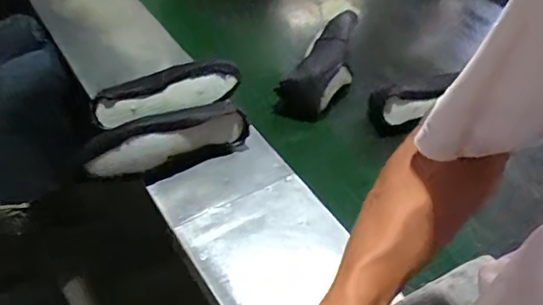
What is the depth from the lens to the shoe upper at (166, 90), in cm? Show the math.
Edges: (92, 110), (240, 73)
True size across the view ≈ 26.4 cm
Size in the image = √((240 - 92)² + (110 - 73)²) = 153 px
Focal length ≈ 510 px
Depth = focal length · true size / size in the image = 510 · 26.4 / 153 = 88.0 cm
